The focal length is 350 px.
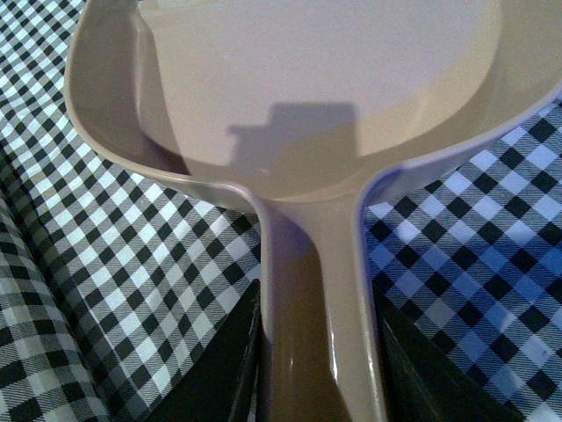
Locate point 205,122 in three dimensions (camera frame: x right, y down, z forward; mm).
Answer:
(-40, -50, 187)

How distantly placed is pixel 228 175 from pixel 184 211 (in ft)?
0.22

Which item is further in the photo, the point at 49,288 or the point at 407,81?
the point at 49,288

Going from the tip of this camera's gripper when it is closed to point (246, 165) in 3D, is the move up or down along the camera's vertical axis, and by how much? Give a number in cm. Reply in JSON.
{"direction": "up", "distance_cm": 4.6}

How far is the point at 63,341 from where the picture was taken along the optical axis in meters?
0.19

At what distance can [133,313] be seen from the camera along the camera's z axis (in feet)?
0.71

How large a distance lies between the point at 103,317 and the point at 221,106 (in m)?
0.15

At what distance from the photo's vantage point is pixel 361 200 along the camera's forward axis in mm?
91

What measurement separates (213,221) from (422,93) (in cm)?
13.6

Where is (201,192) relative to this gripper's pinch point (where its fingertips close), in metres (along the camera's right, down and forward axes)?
(-0.034, -0.029, 0.008)

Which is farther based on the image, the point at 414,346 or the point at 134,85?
the point at 134,85

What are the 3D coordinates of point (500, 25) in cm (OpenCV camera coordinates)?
(10.1, -8.7, 15.9)

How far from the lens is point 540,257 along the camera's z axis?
17.3 cm

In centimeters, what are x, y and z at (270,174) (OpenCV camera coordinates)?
(-0.5, -2.0, 17.0)

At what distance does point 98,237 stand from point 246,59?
0.15 metres

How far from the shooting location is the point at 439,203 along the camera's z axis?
0.637ft

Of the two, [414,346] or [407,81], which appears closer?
[414,346]

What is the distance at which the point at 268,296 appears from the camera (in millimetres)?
85

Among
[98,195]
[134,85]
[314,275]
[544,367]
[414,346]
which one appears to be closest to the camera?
[414,346]

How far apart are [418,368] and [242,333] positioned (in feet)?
0.12

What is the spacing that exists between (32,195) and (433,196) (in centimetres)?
28.5

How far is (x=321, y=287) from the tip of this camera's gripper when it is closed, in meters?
0.008

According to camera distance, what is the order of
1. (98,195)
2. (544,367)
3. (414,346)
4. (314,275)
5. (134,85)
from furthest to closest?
(98,195) > (134,85) > (544,367) > (314,275) > (414,346)

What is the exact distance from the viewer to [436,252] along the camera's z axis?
0.18 meters

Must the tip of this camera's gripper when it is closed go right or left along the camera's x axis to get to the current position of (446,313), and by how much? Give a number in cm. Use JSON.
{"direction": "right", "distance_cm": 7.4}

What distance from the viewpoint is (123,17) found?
20.2 centimetres

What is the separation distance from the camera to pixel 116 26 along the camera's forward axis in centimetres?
19.6
